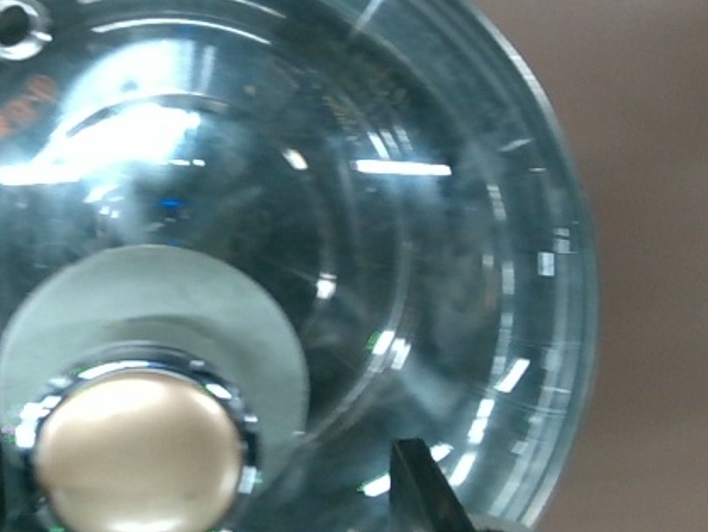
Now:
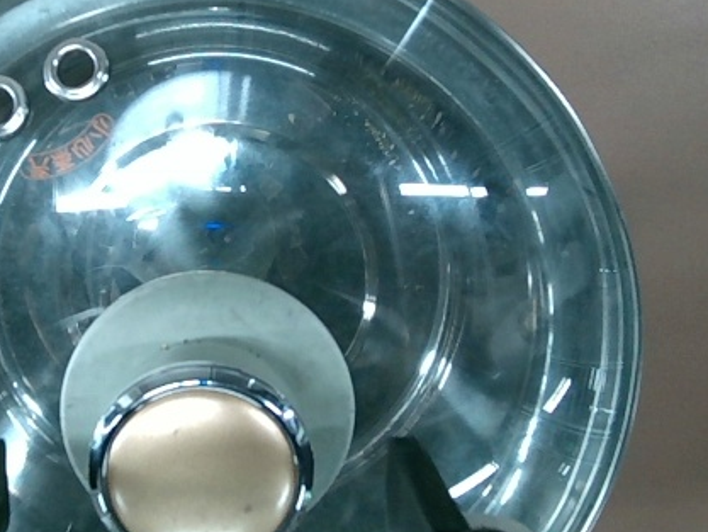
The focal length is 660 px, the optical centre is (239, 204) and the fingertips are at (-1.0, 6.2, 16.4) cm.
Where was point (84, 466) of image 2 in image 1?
[16, 451]
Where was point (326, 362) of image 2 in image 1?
[278, 342]
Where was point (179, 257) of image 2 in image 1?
[127, 232]
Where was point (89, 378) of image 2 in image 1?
[25, 358]
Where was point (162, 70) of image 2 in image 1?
[114, 35]
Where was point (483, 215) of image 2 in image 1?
[443, 192]
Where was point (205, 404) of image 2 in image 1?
[145, 386]
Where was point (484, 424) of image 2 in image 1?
[440, 404]
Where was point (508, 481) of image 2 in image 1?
[461, 463]
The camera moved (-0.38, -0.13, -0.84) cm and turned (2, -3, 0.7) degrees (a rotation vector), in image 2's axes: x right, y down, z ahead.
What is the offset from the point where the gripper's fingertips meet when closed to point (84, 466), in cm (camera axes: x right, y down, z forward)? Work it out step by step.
In image 1: (16, 451)
Lens distortion: small
Corrected for the turn = (16, 451) rotated by (-2, 3, -0.7) degrees = (54, 476)
Disparity in x = 54 − 84 = -30 px
Pixels from centre = 54 − 239 = -185 px
Depth = (focal length × move right − pixels from centre × move ahead) ÷ disparity = (660 × (-0.38) − (-185) × (-0.84)) ÷ (-30) = (-250.8 − 155.4) ÷ (-30) = -406.2 ÷ (-30) = 13.5 cm
Right of the camera = (x − centre x) × depth ÷ focal length = (84 − 239) × 13.5 ÷ 660 = -3.2 cm
Down from the camera = (y − centre y) × depth ÷ focal length = (466 − 204) × 13.5 ÷ 660 = 5.4 cm
Offset = (right, down, depth) − fingertips = (-3.2, 5.4, 13.5) − (-1.0, 6.2, 16.4) = (-2.2, -0.8, -2.9) cm
Between the fingers? maybe
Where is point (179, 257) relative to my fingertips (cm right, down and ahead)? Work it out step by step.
In image 1: (127, 232)
Lens distortion: small
Corrected for the turn = (127, 232) rotated by (-2, 3, -0.7) degrees = (163, 256)
Disparity in x = 163 − 179 = -16 px
Pixels from centre = 163 − 239 = -76 px
Depth = (focal length × move right − pixels from centre × move ahead) ÷ disparity = (660 × (-0.38) − (-76) × (-0.84)) ÷ (-16) = (-250.8 − 63.84) ÷ (-16) = -314.64 ÷ (-16) = 19.7 cm
Right of the camera = (x − centre x) × depth ÷ focal length = (179 − 239) × 19.7 ÷ 660 = -1.8 cm
Down from the camera = (y − centre y) × depth ÷ focal length = (257 − 204) × 19.7 ÷ 660 = 1.6 cm
Offset = (right, down, depth) − fingertips = (-1.8, 1.6, 19.7) − (-1.0, 6.2, 16.4) = (-0.8, -4.6, 3.3) cm
Between the fingers? no
